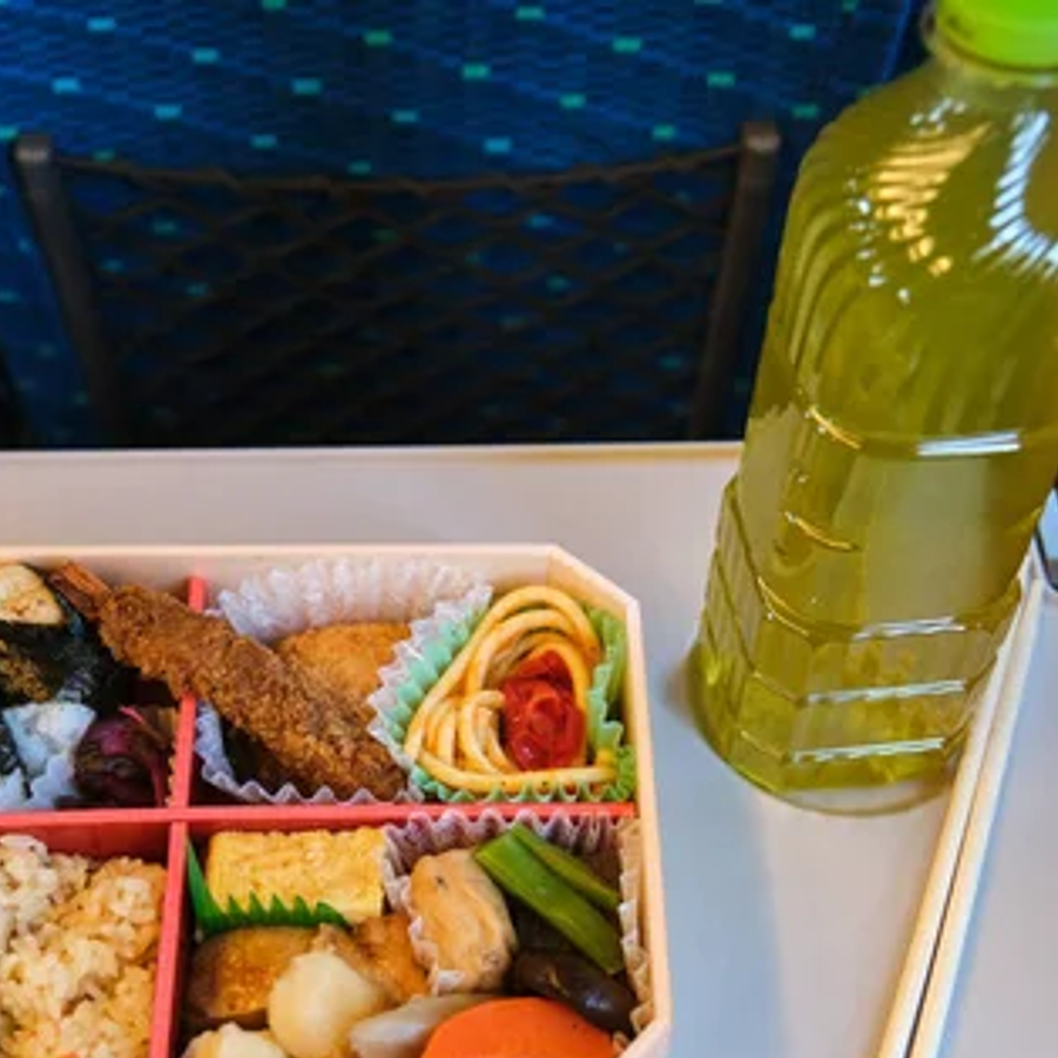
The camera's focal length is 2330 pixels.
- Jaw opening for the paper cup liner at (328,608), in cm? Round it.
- roughly 7 centimetres
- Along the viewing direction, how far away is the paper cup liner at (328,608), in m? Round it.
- roughly 0.60 metres
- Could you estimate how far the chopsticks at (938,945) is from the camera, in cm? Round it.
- roughly 55 centimetres
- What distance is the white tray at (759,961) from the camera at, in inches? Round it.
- roughly 22 inches
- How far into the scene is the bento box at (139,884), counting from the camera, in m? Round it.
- roughly 0.54 metres
